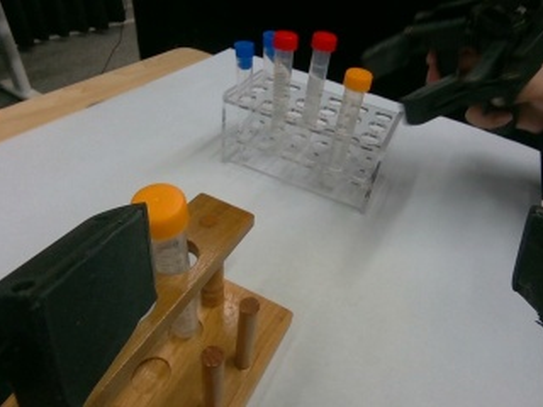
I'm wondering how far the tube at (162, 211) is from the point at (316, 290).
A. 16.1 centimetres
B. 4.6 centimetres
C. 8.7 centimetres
A
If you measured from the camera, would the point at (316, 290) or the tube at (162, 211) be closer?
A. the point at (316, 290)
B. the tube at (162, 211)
B
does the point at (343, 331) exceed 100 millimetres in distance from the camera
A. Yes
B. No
A
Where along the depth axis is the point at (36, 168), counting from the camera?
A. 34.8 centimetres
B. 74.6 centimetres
A
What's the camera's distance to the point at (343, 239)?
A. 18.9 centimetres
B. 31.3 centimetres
B
